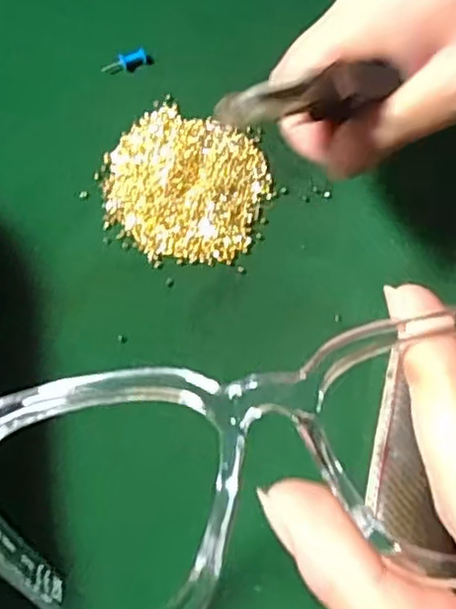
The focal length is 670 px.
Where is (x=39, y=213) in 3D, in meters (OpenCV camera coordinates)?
(-0.085, -0.044, 0.308)

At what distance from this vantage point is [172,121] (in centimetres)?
31.1

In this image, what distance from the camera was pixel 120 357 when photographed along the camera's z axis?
0.287 meters

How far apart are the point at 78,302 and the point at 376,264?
0.130 meters

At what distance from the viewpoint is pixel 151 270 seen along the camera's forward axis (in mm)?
298

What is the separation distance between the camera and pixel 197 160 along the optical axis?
30.1 centimetres

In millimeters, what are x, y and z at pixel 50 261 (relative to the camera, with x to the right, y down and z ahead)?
(-78, -22, 304)

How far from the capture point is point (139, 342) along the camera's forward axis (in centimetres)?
29.0

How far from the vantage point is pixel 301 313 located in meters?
0.288

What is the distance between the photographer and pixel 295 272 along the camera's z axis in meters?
0.295

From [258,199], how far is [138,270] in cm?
6.2

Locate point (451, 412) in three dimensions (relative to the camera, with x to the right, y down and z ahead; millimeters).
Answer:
(47, 21, 143)

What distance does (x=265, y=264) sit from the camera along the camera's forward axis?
11.63 inches

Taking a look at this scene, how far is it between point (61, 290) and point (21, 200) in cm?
4.7

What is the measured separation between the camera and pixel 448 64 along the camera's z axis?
0.197 meters

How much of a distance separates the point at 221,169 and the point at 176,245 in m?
0.040
